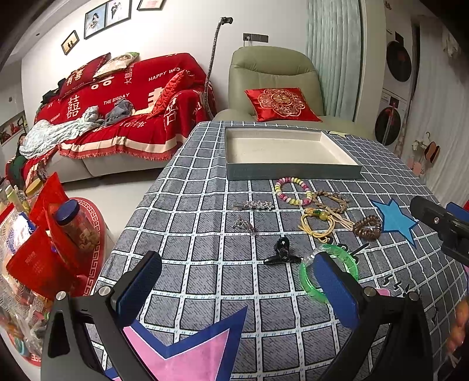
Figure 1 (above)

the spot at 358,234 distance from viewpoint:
0.221 m.
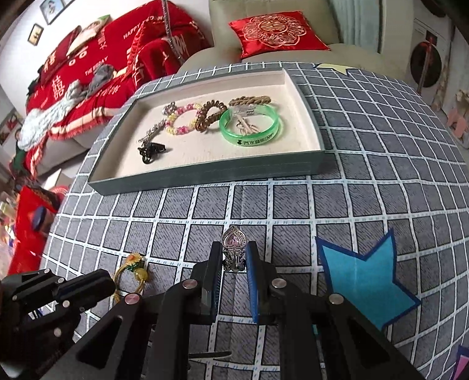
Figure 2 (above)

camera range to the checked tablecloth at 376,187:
0.162 m.
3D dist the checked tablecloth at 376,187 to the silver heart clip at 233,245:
0.162 m.
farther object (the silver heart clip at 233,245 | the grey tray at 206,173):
The grey tray.
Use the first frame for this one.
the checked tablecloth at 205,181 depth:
0.327 m.
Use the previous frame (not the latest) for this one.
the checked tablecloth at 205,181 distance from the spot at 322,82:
1.587 m.
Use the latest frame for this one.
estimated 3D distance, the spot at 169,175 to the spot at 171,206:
0.034 m.
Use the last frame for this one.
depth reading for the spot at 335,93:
0.265 m.
